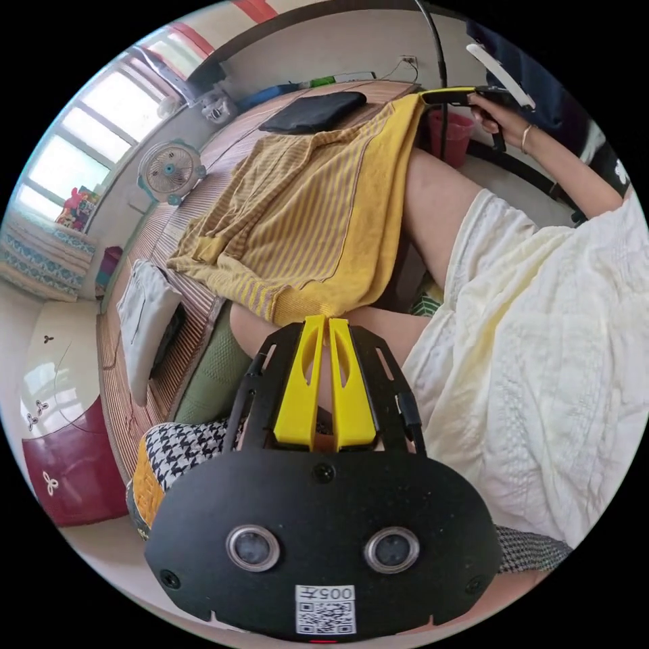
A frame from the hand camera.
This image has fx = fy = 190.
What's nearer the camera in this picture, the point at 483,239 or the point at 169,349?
The point at 483,239 is closer.

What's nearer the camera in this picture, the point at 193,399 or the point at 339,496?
The point at 339,496 is closer.

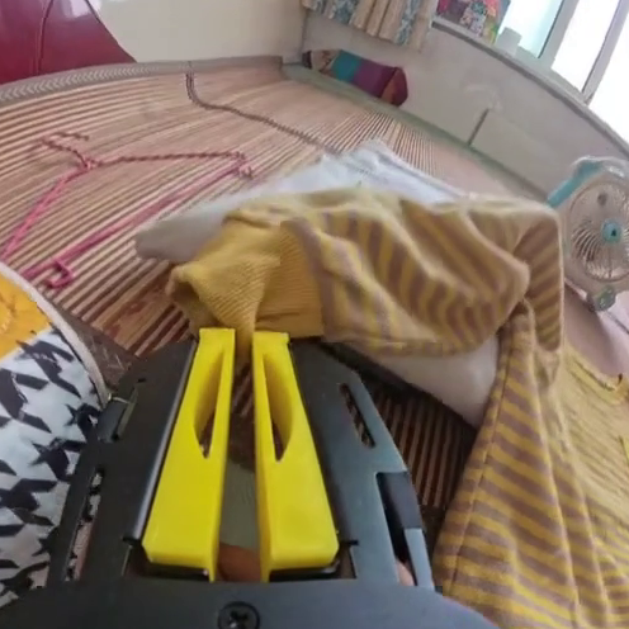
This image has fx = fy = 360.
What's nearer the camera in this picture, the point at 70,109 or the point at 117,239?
The point at 117,239 is closer.

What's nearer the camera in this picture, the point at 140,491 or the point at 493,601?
The point at 140,491 is closer.

